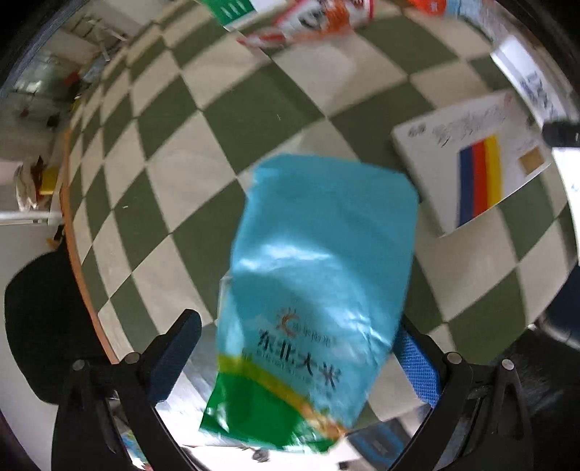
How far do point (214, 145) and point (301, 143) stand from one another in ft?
0.232

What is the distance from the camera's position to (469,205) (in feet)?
0.364

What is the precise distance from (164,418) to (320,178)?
359 millimetres

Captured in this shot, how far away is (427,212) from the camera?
123mm

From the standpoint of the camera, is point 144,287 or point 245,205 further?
point 144,287

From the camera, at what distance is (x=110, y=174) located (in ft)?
0.654

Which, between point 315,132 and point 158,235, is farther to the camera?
point 158,235

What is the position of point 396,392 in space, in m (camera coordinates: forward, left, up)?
(0.134, -0.084, -0.116)

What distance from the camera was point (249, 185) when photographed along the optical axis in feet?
0.501

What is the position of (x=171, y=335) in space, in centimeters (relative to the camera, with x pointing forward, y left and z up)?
(8.4, 5.3, -4.0)

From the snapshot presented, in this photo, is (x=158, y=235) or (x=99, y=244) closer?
(x=158, y=235)

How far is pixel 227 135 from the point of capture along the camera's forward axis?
0.155 m

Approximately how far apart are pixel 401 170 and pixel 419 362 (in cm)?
11.3

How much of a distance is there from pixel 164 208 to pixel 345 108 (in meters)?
0.170

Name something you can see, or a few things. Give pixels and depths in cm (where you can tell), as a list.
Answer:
- black chair (39, 322)
- checkered table (232, 120): 15.3 cm

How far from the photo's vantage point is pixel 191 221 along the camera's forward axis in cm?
16.7

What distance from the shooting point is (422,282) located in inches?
4.99

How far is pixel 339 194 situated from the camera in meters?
0.105
